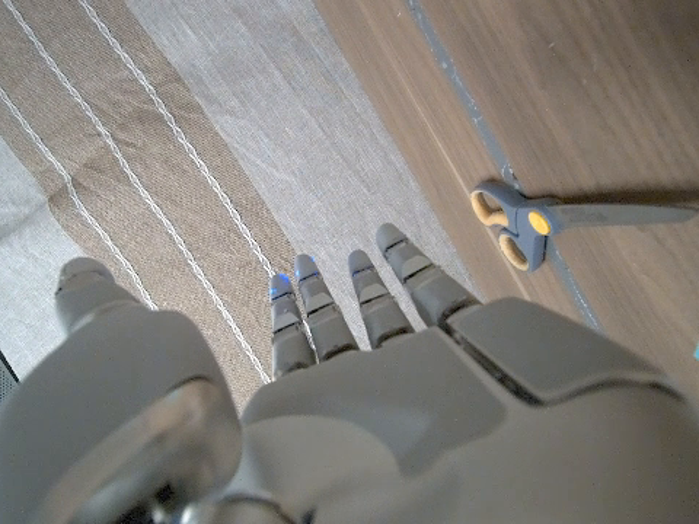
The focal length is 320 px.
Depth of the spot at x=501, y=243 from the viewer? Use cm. Approx. 33.0cm
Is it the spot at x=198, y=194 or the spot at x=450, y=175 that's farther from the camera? The spot at x=198, y=194
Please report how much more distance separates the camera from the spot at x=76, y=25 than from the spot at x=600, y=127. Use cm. Approx. 31.3cm
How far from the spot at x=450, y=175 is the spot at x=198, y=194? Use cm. Approx. 38.9cm
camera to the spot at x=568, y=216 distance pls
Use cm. Approx. 21.6cm
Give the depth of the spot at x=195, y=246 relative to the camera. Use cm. Approx. 52.9cm
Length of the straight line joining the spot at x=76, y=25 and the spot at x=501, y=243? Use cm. Approx. 71.2cm
